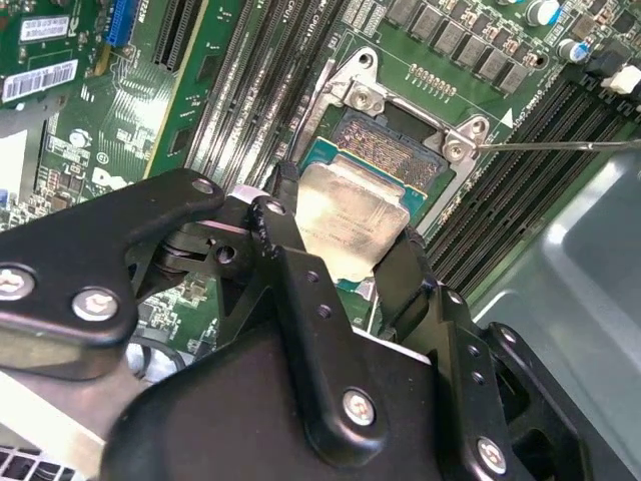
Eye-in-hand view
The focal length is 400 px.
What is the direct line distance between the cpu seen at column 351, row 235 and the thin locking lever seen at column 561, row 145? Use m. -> About 0.076 m.
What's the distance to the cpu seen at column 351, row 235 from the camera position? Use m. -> About 0.146 m.
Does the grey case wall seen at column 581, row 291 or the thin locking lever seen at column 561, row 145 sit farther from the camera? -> The grey case wall.
